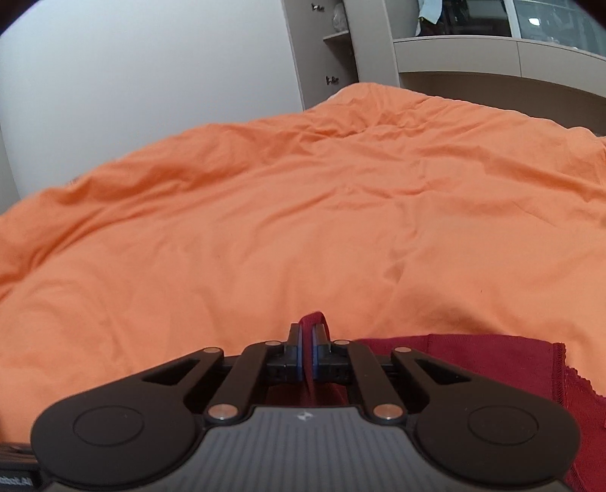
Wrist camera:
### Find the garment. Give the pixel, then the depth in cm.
(x=473, y=359), 15.0 centimeters

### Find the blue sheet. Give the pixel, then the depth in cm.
can't see any blue sheet

